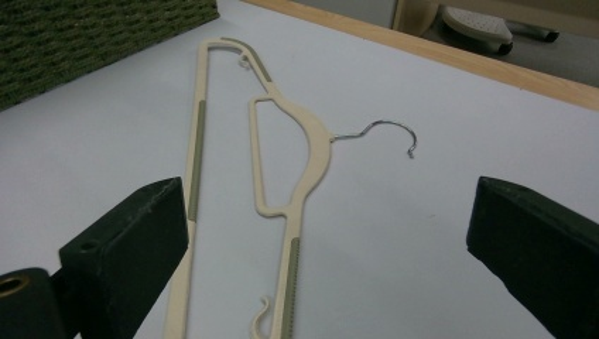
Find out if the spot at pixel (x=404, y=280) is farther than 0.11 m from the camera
yep
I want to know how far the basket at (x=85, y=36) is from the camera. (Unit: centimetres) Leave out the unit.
34.8
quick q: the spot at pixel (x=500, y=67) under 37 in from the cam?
yep
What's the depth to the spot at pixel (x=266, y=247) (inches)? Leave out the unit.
8.4
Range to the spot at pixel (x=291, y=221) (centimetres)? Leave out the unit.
22.4
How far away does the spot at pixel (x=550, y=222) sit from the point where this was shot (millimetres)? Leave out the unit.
69
